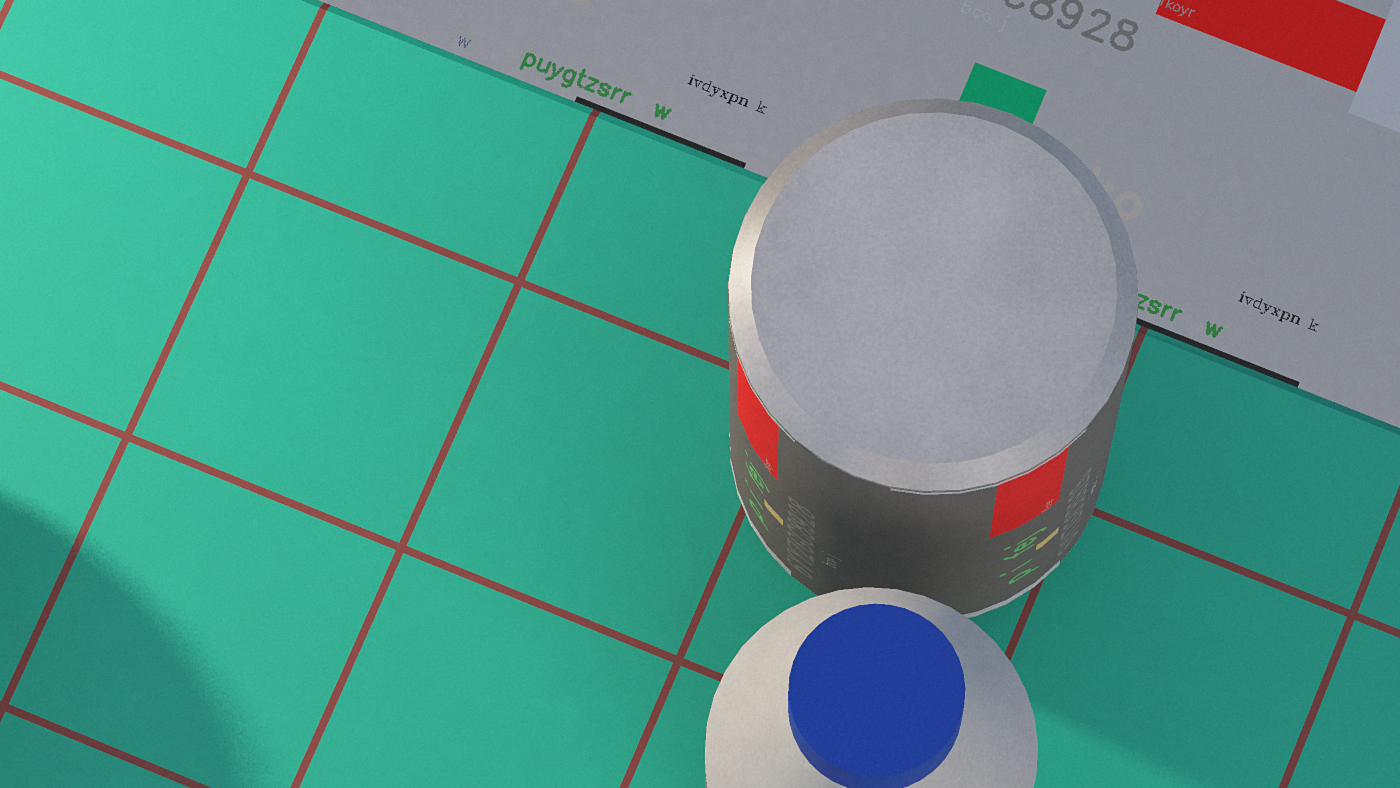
From the viewpoint of this shot, is the spot at pixel (1147, 315) under 120 centimeters away? Reply YES or NO.
NO.
Give me the range from the camera to the can at (927, 353). Roughly is fine.
Approx. 110 centimeters.
Roughly how far is the spot at pixel (958, 283) from the bottle at (870, 701) in the actual scene? Roughly is fine.
Approx. 10 centimeters.
Need the closer of the spot at pixel (606, 561) and the spot at pixel (732, 33) to the camera.
The spot at pixel (606, 561).
